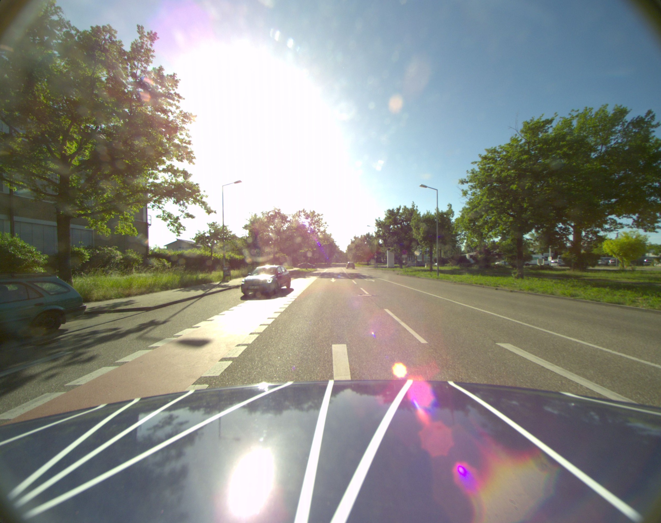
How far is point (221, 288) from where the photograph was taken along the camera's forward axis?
1497 cm

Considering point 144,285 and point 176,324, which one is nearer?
point 176,324

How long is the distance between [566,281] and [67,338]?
23170mm

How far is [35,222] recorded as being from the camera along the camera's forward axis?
15.8 meters

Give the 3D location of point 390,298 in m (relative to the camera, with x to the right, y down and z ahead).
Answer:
(2.60, 1.53, 10.24)

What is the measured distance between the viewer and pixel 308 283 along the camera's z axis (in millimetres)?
18269

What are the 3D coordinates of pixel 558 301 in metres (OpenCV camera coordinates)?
(9.73, 1.61, 9.95)

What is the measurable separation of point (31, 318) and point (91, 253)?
15.7m

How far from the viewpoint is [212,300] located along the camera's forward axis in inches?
435

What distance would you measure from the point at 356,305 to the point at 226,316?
4537mm

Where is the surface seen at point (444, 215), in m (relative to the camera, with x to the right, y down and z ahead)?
(12.39, -5.34, 25.63)

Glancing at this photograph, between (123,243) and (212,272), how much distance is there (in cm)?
850

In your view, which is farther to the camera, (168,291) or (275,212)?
(275,212)

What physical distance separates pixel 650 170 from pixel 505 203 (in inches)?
391

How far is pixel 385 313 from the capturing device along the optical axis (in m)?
7.29

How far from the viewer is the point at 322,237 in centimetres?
3967

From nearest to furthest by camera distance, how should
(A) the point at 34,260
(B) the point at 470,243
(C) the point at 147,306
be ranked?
(C) the point at 147,306 < (A) the point at 34,260 < (B) the point at 470,243

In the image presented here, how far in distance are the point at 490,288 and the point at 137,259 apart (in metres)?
27.9

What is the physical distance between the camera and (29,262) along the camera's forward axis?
34.8 feet

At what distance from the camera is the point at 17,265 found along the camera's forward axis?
1023 centimetres

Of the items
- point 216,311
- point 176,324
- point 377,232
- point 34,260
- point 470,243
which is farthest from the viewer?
point 377,232

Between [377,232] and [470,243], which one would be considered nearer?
[470,243]

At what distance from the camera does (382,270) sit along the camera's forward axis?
37.4 meters
